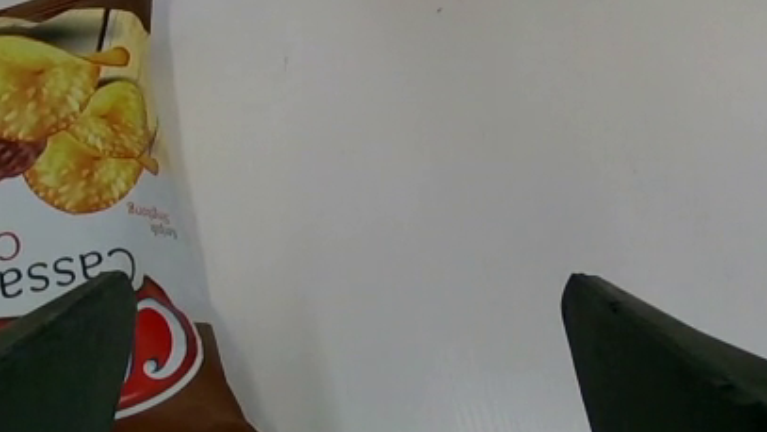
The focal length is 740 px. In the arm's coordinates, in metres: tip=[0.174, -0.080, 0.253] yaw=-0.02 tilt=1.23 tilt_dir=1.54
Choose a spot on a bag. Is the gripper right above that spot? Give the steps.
Bag: pixel (16, 163)
Spot straight below the gripper: (348, 409)
Gap right in the image ≈ -0.157 m
Gap up in the image ≈ 0.102 m
Image right, in the arm's axes = (cos(yaw), sin(yaw)) = (cos(-0.02), sin(-0.02)) = (1.000, -0.020)
Image up, in the arm's axes = (-sin(yaw), cos(yaw)) = (0.020, 1.000)
Move = gap right · image right + gap up · image up = -0.157 · (1.000, -0.020) + 0.102 · (0.020, 1.000) = (-0.155, 0.105) m
Target = tip + move = (0.174, -0.080) + (-0.155, 0.105) = (0.019, 0.025) m
Distance to move = √((-0.155)² + 0.105²) = 0.187 m
Lined up (within 0.02 m)? 0.187 ≥ 0.02, so no
